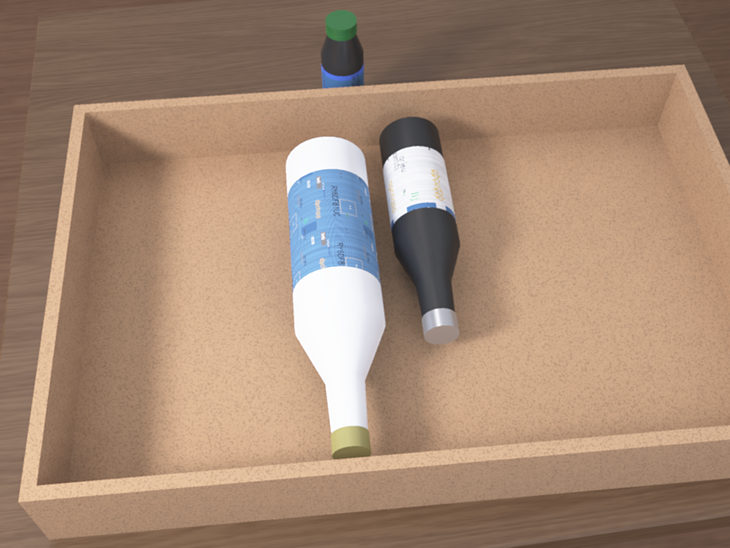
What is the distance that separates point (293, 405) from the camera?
75.4 centimetres

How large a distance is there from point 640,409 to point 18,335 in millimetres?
543

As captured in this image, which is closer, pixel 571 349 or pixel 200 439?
pixel 200 439

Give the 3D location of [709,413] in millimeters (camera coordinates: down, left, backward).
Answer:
(116, -287, -748)

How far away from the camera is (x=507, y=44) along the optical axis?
40.46 inches

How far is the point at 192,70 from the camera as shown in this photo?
3.295ft

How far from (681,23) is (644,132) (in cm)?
19.6

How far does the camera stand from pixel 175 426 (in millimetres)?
743

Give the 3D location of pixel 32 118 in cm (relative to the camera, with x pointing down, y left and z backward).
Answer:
(-16.6, 35.5, -96.0)

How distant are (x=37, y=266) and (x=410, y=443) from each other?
0.390 metres

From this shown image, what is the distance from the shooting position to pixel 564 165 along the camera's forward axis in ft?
2.995

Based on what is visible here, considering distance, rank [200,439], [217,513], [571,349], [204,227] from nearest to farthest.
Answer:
[217,513] < [200,439] < [571,349] < [204,227]

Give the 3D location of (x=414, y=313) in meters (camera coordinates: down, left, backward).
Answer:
(0.036, -0.045, -0.808)

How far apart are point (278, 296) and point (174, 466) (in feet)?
0.595

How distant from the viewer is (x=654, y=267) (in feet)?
2.747

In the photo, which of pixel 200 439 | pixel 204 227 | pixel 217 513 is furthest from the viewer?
pixel 204 227

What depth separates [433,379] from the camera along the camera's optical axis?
30.26 inches

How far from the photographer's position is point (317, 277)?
742mm

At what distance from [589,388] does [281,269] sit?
0.296m

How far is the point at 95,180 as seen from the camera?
0.882m

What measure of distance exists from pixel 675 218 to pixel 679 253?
0.043 m

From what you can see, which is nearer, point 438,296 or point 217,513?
point 217,513

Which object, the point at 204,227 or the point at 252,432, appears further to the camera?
the point at 204,227
